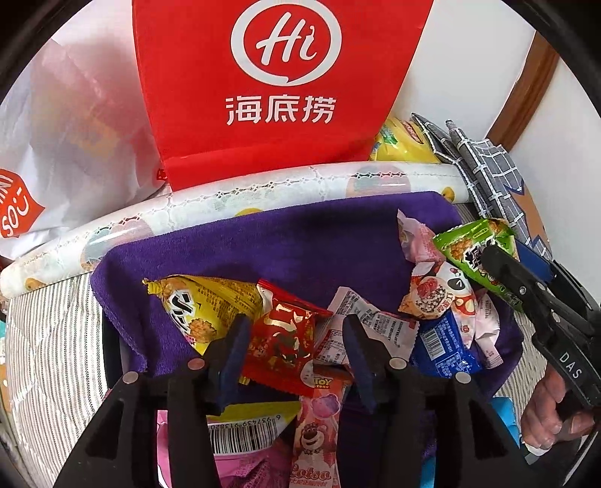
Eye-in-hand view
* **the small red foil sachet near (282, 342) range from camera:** 0.126 metres
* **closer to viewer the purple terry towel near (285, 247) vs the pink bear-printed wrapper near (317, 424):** The pink bear-printed wrapper
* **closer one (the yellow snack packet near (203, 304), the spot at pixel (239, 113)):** The yellow snack packet near (203, 304)
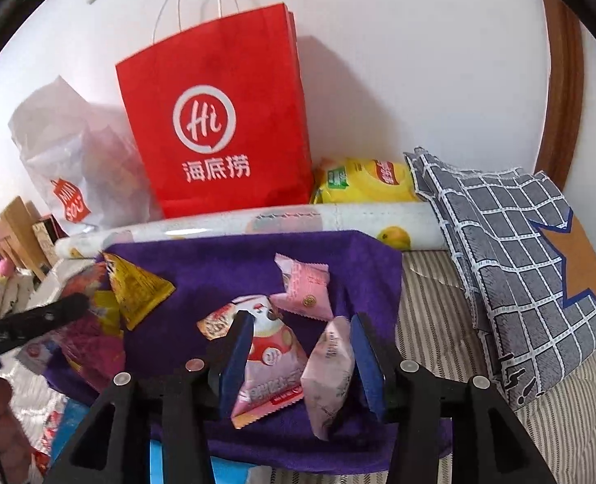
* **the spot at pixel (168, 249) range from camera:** 0.274 metres
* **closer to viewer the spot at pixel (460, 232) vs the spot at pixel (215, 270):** The spot at pixel (460, 232)
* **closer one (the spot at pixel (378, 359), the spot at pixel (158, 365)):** The spot at pixel (378, 359)
